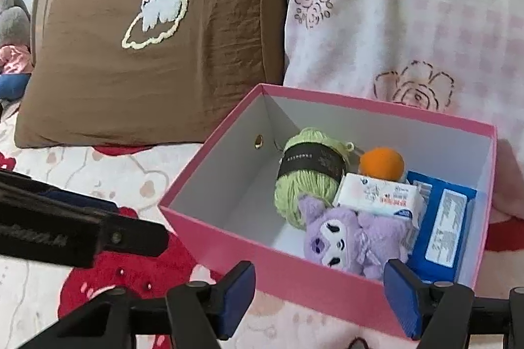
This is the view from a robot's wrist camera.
The pink box lies at roughly 423mm from the camera.
In reality, the orange egg-shaped sponge is 35mm wide.
Lengthwise, the orange egg-shaped sponge comes in at around 51mm.
